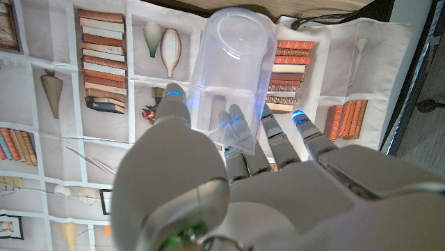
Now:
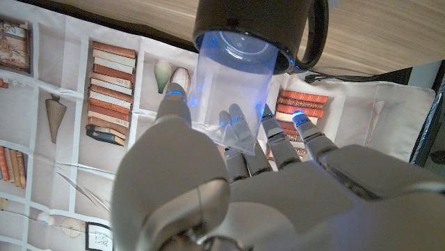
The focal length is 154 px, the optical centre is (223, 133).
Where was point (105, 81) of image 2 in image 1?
[96, 50]
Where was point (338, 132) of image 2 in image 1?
[325, 76]
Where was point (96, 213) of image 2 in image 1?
[107, 180]
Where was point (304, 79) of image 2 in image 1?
[290, 27]
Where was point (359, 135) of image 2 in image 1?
[344, 75]
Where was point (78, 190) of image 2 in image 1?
[87, 161]
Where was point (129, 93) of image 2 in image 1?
[122, 59]
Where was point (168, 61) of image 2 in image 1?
[156, 23]
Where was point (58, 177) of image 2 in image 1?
[66, 151]
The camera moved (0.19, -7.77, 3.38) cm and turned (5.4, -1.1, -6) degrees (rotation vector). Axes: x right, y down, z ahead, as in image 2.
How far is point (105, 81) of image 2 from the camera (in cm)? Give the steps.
Same point in image 1: (96, 50)
Lens distortion: small, but non-square pixels can throw off triangulation
Estimated depth ≈ 44.4 cm
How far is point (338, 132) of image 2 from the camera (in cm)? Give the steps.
Same point in image 1: (325, 76)
Lens distortion: small, but non-square pixels can throw off triangulation
Estimated depth ≈ 43.5 cm
